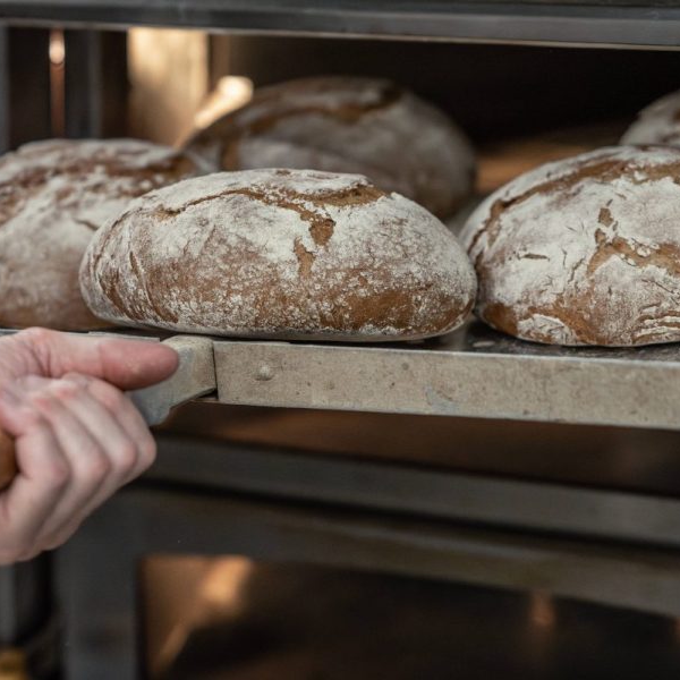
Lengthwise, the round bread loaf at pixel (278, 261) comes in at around 240 mm.
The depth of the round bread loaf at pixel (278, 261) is 1077 mm.
